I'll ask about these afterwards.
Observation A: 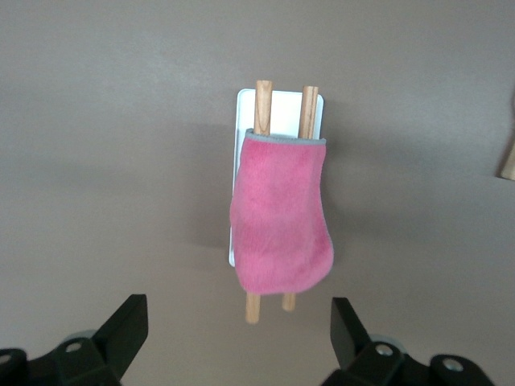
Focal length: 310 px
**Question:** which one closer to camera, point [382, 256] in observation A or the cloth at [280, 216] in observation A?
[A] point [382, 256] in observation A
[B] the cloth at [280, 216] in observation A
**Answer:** [B]

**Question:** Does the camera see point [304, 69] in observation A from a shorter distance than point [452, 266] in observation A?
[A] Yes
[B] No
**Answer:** [A]

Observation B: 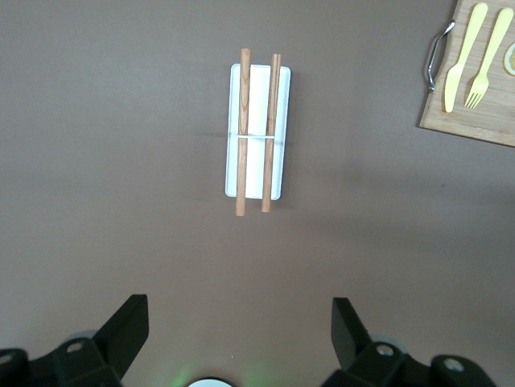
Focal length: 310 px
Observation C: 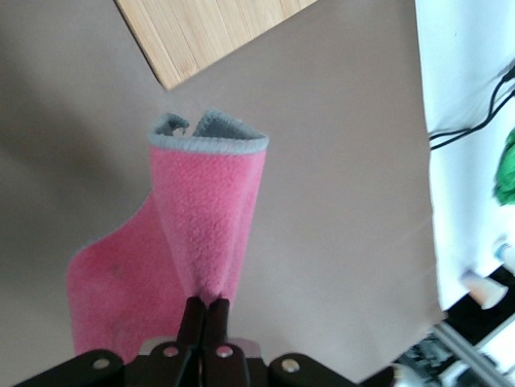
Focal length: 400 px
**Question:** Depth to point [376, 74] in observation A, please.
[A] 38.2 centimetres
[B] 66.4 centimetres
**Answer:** [A]

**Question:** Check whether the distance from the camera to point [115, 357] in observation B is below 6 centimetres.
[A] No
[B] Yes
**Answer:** [A]

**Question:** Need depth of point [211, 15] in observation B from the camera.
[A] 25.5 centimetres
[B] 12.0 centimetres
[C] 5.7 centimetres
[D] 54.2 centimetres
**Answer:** [D]

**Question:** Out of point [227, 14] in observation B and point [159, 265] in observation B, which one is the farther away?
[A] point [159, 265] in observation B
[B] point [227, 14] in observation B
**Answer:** [A]

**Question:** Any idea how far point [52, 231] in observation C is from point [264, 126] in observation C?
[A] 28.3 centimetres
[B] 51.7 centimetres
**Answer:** [A]

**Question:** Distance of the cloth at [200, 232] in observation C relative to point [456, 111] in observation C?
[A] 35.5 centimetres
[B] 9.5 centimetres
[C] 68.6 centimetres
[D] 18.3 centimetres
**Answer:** [C]

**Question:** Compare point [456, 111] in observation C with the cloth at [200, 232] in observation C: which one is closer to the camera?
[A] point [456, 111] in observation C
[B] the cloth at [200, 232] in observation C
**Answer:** [B]

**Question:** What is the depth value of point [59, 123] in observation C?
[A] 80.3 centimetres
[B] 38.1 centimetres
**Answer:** [B]

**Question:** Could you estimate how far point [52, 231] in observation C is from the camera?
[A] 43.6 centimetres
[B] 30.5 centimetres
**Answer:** [A]

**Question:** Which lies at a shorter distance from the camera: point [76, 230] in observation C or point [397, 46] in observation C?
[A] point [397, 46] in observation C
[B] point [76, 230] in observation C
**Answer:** [B]

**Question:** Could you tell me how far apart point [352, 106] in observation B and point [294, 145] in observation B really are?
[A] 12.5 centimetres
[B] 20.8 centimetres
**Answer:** [A]

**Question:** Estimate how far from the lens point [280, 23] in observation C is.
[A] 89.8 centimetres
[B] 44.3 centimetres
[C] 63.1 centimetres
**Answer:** [B]

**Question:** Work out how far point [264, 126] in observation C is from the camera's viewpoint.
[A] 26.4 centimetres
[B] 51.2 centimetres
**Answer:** [B]

